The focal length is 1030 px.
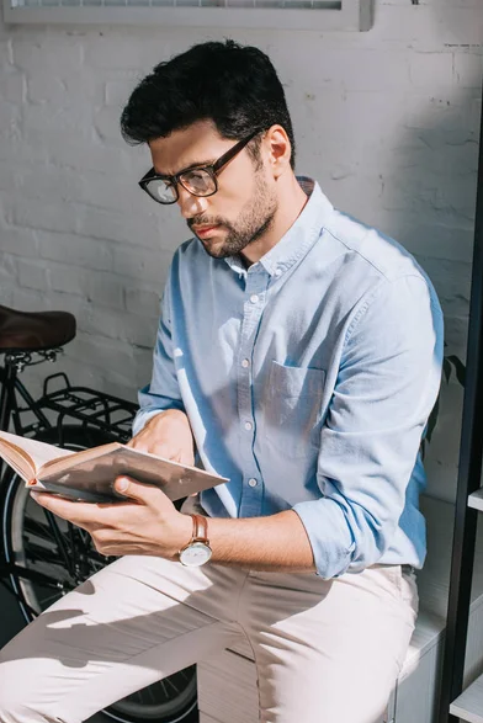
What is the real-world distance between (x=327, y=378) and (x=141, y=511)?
0.39 metres

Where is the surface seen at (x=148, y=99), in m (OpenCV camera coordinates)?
(-0.15, -0.42, 1.65)

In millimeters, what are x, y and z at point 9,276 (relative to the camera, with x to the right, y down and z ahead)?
(-675, -247, 2997)

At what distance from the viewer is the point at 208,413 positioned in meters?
1.87

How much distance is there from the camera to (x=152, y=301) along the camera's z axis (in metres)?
2.58

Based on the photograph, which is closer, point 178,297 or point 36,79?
point 178,297

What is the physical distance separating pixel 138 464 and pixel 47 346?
1060 mm

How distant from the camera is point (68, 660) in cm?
172

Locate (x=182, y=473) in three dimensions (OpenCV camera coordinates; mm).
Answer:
(-82, 157, 1445)

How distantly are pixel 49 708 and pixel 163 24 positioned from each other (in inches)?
57.5

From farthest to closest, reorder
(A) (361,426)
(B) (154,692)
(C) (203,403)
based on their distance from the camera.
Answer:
(B) (154,692), (C) (203,403), (A) (361,426)

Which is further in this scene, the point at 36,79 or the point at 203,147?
the point at 36,79

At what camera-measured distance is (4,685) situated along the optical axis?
1688 millimetres

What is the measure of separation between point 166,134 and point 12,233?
1.41m

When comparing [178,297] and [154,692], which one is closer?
[178,297]

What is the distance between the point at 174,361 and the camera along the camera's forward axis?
1.91 meters

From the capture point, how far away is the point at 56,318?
244 cm

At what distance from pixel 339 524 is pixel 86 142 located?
4.77ft

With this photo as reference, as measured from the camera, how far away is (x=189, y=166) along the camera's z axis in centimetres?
163

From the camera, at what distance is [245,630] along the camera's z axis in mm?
1752

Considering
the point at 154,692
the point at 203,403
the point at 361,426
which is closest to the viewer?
the point at 361,426

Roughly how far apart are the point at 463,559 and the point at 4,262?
1769 millimetres

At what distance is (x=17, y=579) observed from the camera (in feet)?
8.59
